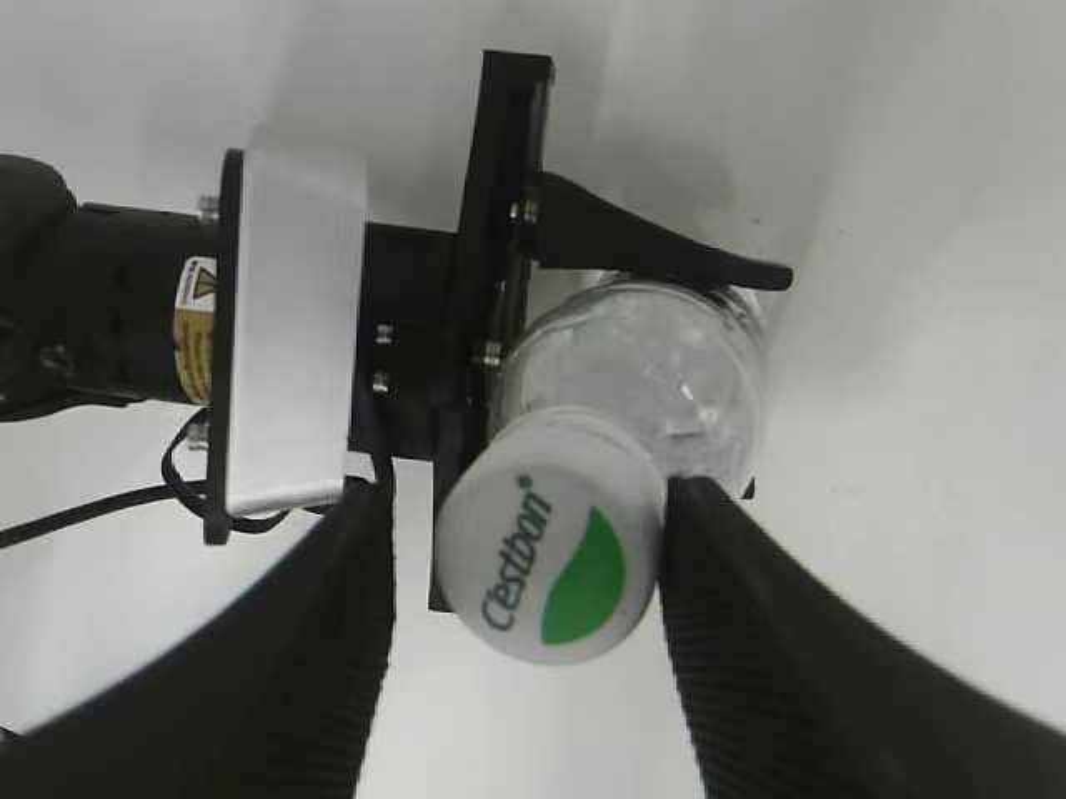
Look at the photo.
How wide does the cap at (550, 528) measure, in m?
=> 0.030 m
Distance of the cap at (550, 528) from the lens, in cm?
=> 10.9 cm
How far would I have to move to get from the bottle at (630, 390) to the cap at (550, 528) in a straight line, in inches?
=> 2.5 in
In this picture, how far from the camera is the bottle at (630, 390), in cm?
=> 16.7 cm
